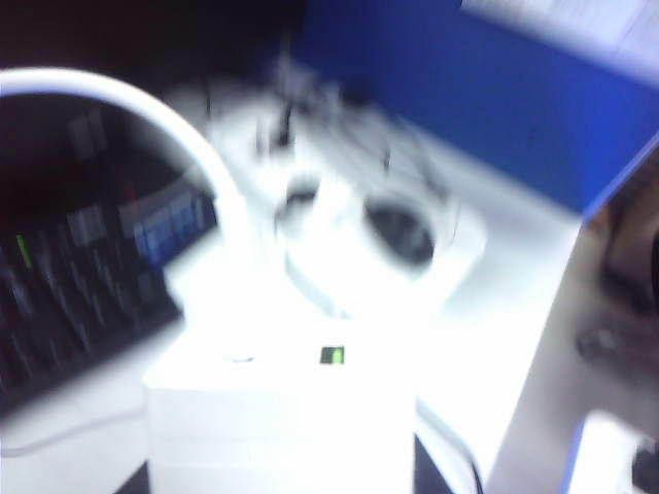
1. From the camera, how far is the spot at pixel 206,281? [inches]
Close to 18.6 in.
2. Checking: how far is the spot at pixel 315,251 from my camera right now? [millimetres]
It's 527 mm away.
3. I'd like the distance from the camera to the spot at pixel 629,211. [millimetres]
Around 2068 mm.
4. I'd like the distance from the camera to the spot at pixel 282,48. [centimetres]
The spot at pixel 282,48 sits about 81.6 cm away.
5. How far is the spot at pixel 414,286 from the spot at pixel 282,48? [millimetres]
Around 519 mm, point to point.
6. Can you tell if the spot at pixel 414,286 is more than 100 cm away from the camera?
nope
